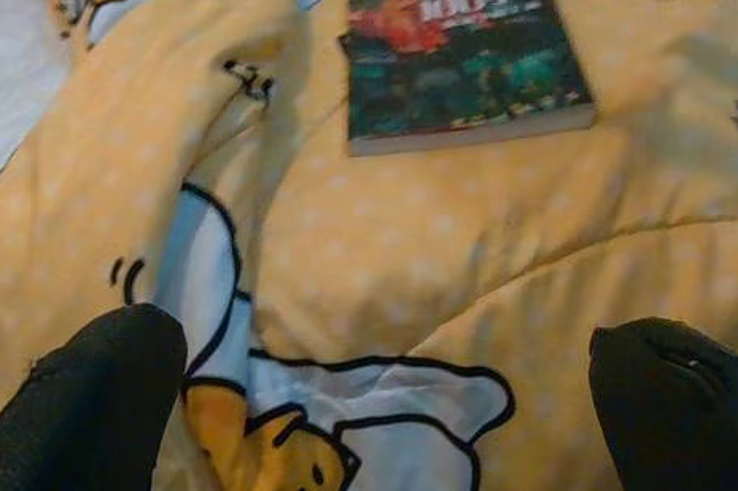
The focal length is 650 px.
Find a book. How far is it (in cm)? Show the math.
Pixel: (462, 59)
Edge pixels: (348, 59), (561, 28)
Size in pixels = √((561 - 348)² + (59 - 28)²) = 215 px
Actual size ≈ 13.7 cm
Depth = focal length · actual size / size in pixels = 650 · 13.7 / 215 = 41.4 cm
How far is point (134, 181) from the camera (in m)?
0.345
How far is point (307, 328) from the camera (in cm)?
35.3
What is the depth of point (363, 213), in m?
0.359
